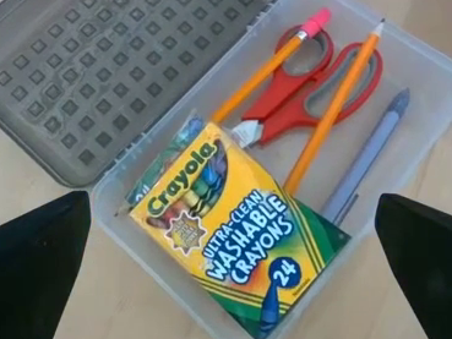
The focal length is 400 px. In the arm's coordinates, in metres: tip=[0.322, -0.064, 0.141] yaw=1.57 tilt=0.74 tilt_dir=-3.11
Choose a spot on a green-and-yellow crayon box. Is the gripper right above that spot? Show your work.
Green-and-yellow crayon box: pixel (254, 244)
Where the gripper would land: (222, 261)
Error right in the image ≈ 0.016 m
Error up in the image ≈ 0.008 m
Image right, in the arm's axes = (cos(yaw), sin(yaw)) = (cos(1.57), sin(1.57)) = (0.001, 1.000)
Image up, in the arm's axes = (-sin(yaw), cos(yaw)) = (-1.000, 0.001)
Move = error right * image right + error up * image up = 0.016 * (0.001, 1.000) + 0.008 * (-1.000, 0.001) = (-0.008, 0.016) m
Goal = tip + move = (0.322, -0.064) + (-0.008, 0.016) = (0.314, -0.048) m
Length of the move = sqrt((-0.008)^2 + 0.016^2) = 0.018 m
Lined up (within 0.02 m)? 0.018 < 0.02, so yes
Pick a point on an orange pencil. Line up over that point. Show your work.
Orange pencil: pixel (321, 131)
Where the gripper would land: (222, 261)
Error right in the image ≈ 0.063 m
Error up in the image ≈ 0.079 m
Image right, in the arm's axes = (cos(yaw), sin(yaw)) = (cos(1.57), sin(1.57)) = (0.001, 1.000)
Image up, in the arm's axes = (-sin(yaw), cos(yaw)) = (-1.000, 0.001)
Move = error right * image right + error up * image up = 0.063 * (0.001, 1.000) + 0.079 * (-1.000, 0.001) = (-0.079, 0.063) m
Goal = tip + move = (0.322, -0.064) + (-0.079, 0.063) = (0.243, -0.001) m
Length of the move = sqrt((-0.079)^2 + 0.063^2) = 0.101 m
Lined up before the move (within 0.02 m)? 0.101 >= 0.02, so no
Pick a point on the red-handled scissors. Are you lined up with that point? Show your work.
Red-handled scissors: pixel (278, 113)
Where the gripper would land: (222, 261)
Error right in the image ≈ 0.042 m
Error up in the image ≈ 0.101 m
Image right, in the arm's axes = (cos(yaw), sin(yaw)) = (cos(1.57), sin(1.57)) = (0.001, 1.000)
Image up, in the arm's axes = (-sin(yaw), cos(yaw)) = (-1.000, 0.001)
Move = error right * image right + error up * image up = 0.042 * (0.001, 1.000) + 0.101 * (-1.000, 0.001) = (-0.101, 0.042) m
Goal = tip + move = (0.322, -0.064) + (-0.101, 0.042) = (0.221, -0.022) m
Length of the move = sqrt((-0.101)^2 + 0.042^2) = 0.109 m
Lined up (within 0.02 m)? 0.109 >= 0.02, so no
